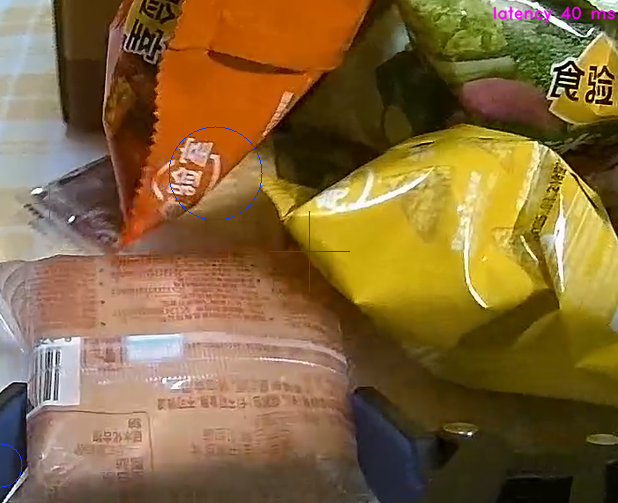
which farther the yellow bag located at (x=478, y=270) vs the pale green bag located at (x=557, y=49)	the pale green bag
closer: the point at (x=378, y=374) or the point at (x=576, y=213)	the point at (x=576, y=213)
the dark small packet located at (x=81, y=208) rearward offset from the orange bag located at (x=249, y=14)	0.081 m
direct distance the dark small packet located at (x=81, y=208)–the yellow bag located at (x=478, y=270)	0.151 m
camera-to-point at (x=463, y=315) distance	0.159 m
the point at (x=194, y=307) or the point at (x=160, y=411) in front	the point at (x=160, y=411)
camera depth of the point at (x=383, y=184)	0.164 m
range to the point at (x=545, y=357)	0.164 m
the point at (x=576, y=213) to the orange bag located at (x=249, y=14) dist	0.098 m
